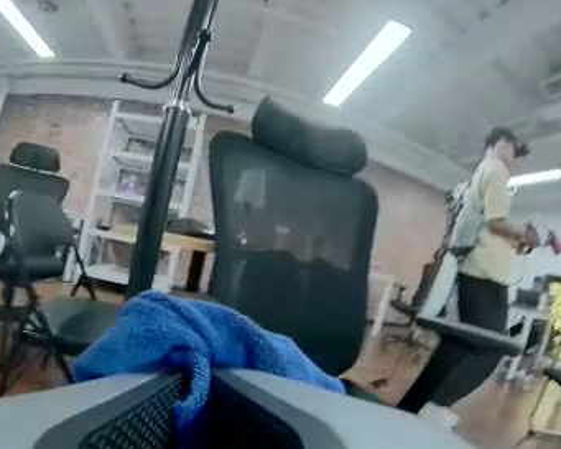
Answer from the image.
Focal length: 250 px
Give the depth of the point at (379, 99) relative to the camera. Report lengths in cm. Around 302cm.
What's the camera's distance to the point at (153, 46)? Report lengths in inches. It's roughly 94in from the lens.
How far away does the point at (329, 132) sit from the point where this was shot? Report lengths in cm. Roughly 72cm.
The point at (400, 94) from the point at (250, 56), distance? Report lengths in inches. Close to 69in.
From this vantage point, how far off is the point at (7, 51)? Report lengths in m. Roughly 1.49m.
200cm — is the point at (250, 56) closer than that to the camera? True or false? false
